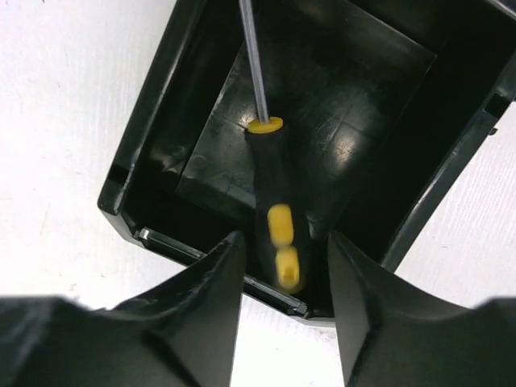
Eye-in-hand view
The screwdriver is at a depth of 169 millimetres.
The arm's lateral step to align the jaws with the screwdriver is 3 millimetres left.
